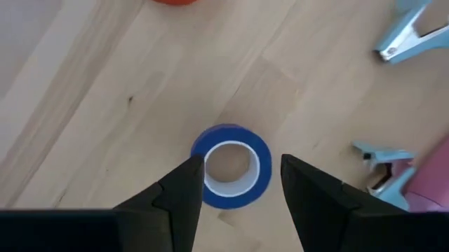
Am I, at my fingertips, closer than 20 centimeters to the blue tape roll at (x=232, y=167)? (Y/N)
Y.
